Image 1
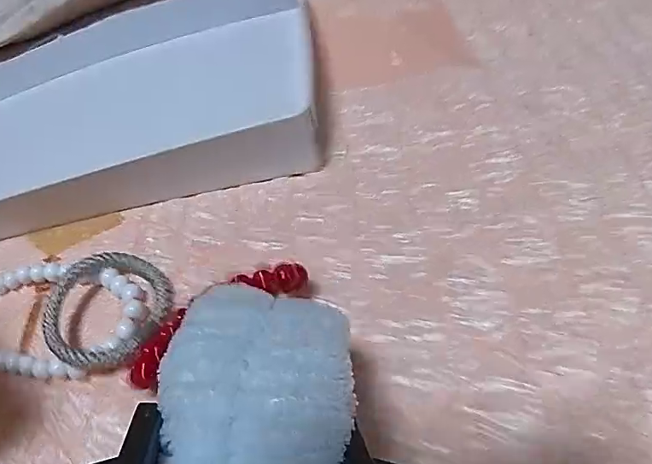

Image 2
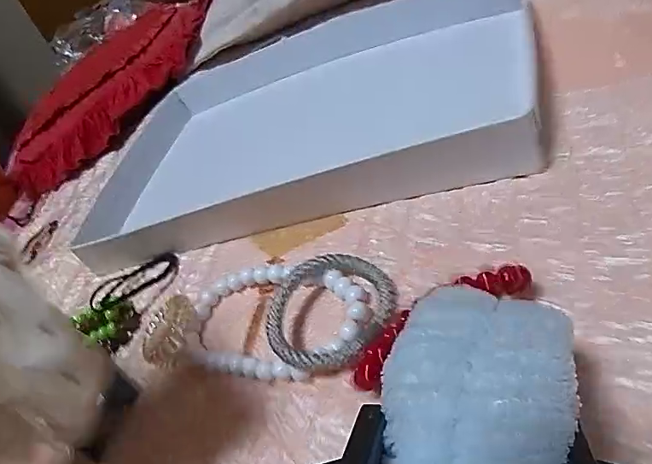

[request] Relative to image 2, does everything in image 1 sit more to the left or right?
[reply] left
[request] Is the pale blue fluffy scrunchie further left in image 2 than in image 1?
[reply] no
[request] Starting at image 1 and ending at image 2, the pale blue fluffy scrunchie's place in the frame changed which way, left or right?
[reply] right
